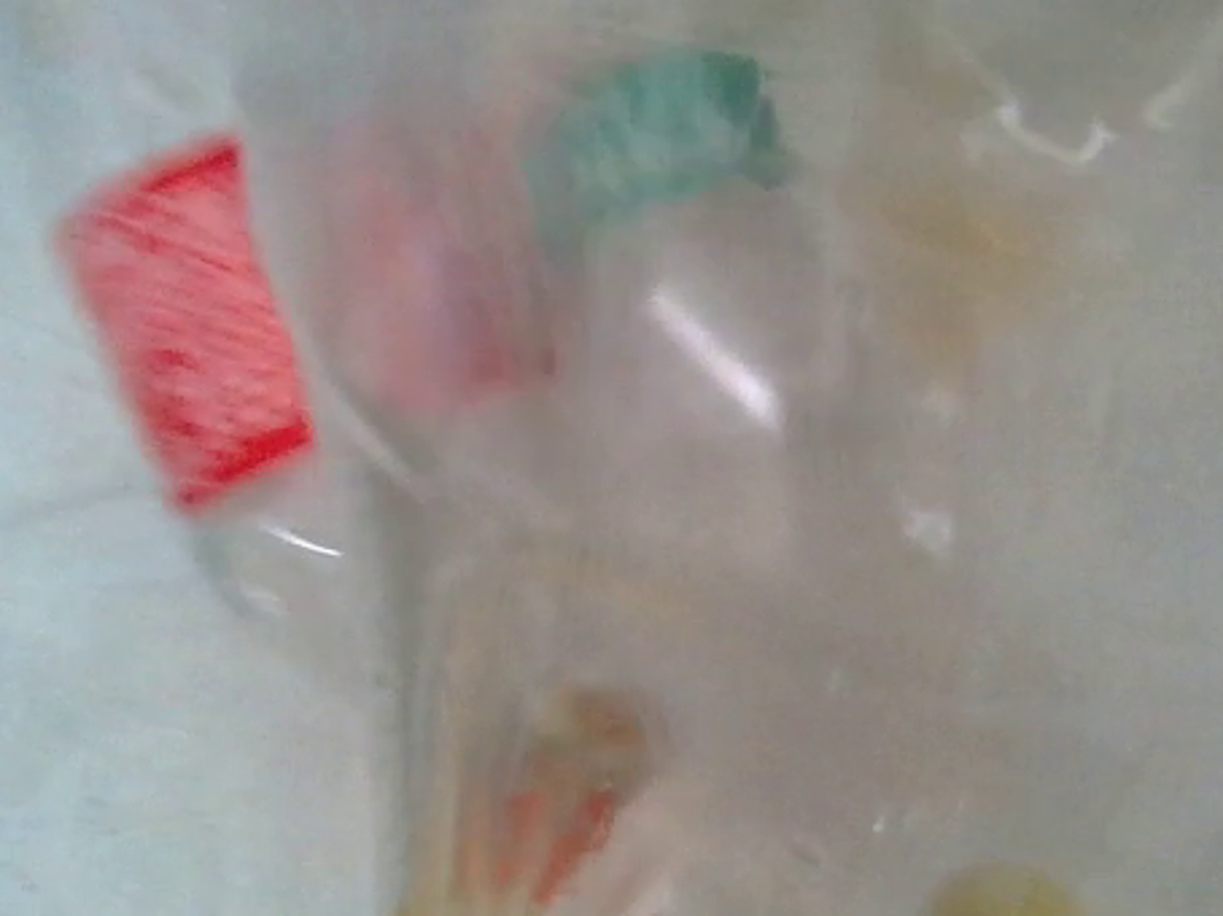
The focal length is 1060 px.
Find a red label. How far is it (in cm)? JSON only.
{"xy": [162, 262], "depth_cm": 15.2}
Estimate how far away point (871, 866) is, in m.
0.194
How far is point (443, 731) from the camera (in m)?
0.214
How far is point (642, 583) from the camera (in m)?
0.199
